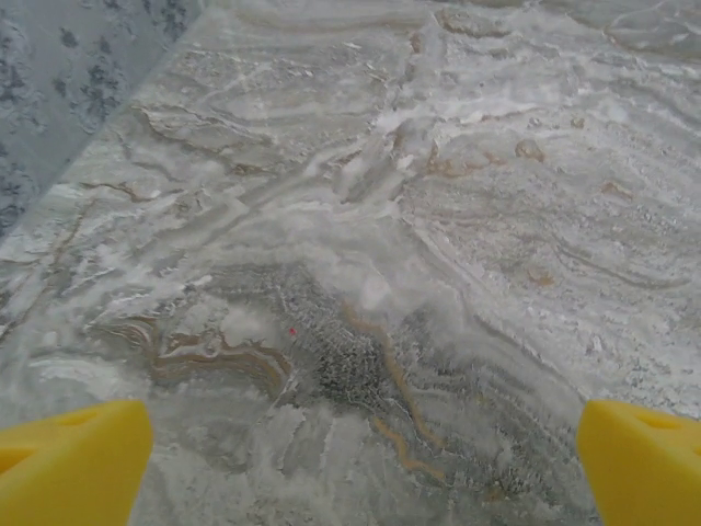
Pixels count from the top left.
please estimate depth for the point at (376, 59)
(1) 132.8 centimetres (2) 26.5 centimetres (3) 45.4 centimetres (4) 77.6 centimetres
2
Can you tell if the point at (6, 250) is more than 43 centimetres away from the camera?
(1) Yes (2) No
2
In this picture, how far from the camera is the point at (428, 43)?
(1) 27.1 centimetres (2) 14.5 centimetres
1
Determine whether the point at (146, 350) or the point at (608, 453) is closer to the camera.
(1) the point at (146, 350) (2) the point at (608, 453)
2
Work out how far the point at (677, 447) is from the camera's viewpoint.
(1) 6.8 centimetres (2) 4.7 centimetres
1
